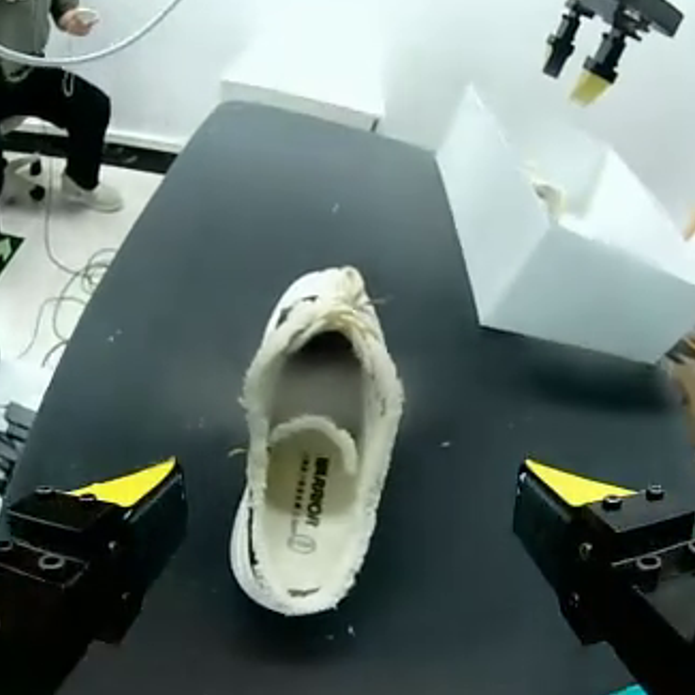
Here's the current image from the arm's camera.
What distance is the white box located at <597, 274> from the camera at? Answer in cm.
Relative to the camera, the white box located at <597, 274> sits at a depth of 40.3 centimeters.
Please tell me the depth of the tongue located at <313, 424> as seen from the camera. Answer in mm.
The depth of the tongue located at <313, 424> is 267 millimeters.
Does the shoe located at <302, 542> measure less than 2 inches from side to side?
No.
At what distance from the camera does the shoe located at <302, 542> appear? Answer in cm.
The depth of the shoe located at <302, 542> is 25.0 centimeters.
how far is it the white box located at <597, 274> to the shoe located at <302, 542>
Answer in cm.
The vector from the white box located at <597, 274> to the shoe located at <302, 542> has a length of 36.0 centimeters.
